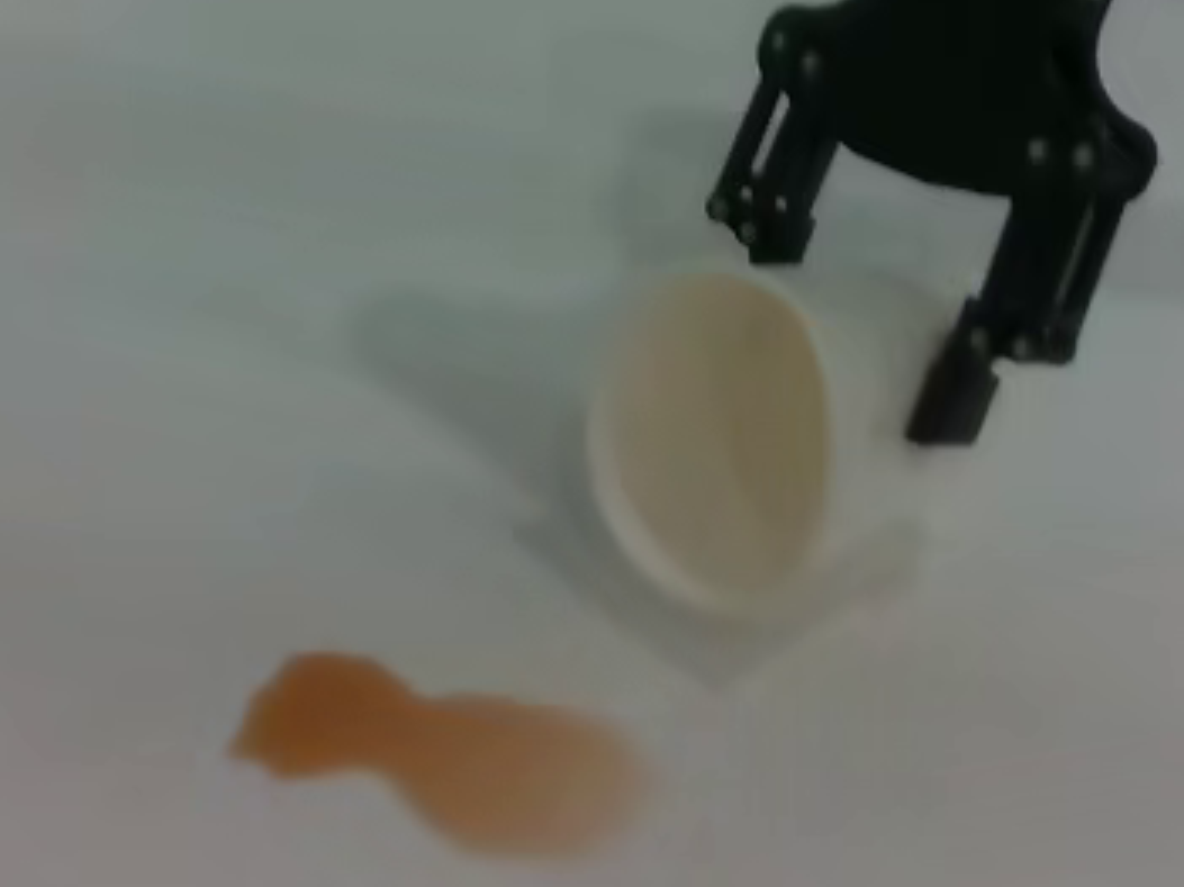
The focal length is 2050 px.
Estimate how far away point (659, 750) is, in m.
0.424
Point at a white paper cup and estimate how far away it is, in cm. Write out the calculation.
Location: (750, 456)
Edge pixels: (736, 611), (781, 274)
Size in the image = √((781 − 736)² + (611 − 274)²) = 340 px
Actual size ≈ 7.7 cm
Depth = focal length × actual size ÷ size in the image = 2050 × 7.7 ÷ 340 = 46.4 cm
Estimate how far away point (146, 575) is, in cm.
45.5
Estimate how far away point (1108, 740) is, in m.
0.440
